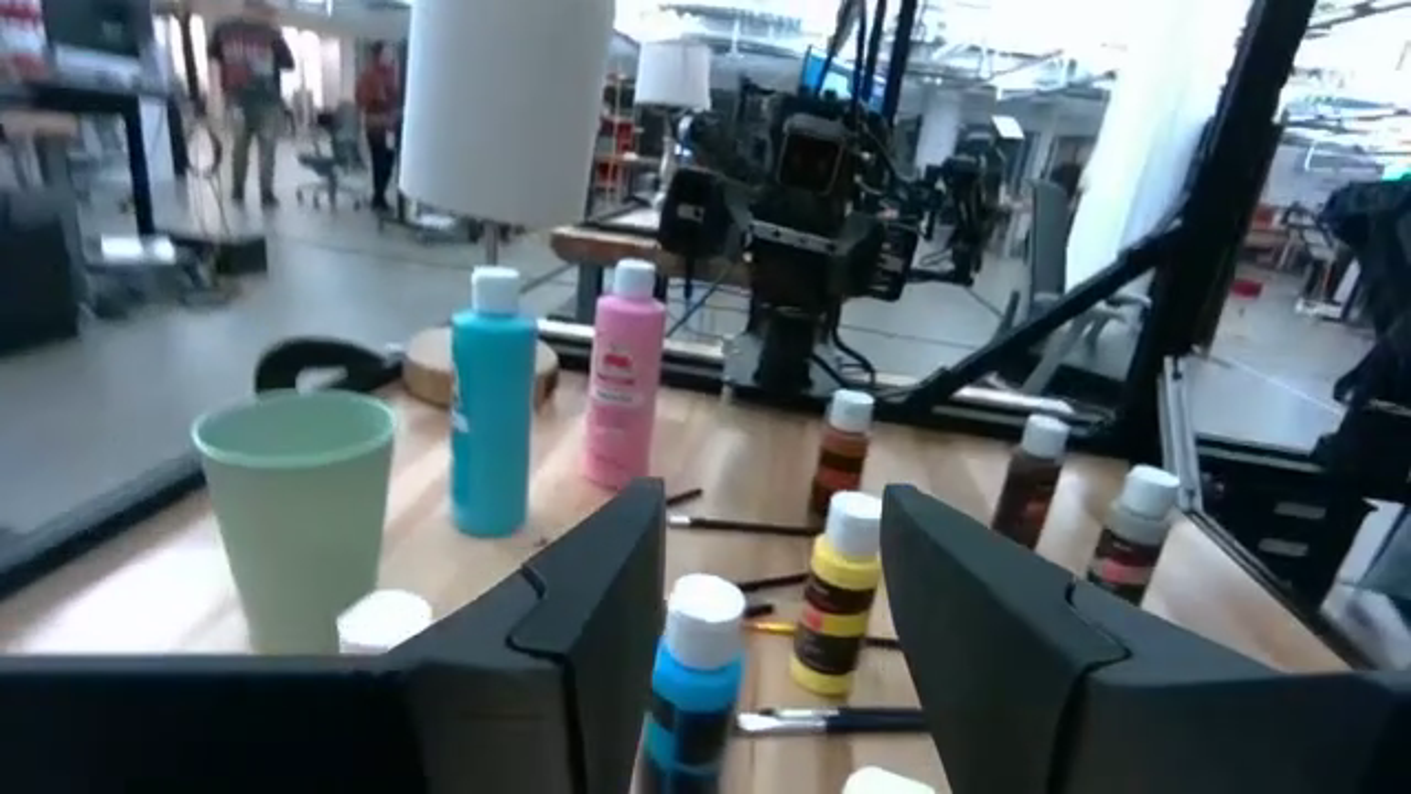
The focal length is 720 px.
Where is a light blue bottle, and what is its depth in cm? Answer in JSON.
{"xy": [492, 331], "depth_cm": 41.3}
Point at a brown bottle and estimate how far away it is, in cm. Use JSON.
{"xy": [1037, 464], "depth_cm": 50.6}
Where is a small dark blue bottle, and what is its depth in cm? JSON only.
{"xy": [697, 669], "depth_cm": 25.5}
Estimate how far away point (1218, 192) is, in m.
0.635
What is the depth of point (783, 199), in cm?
52.8
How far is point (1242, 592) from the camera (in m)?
0.500
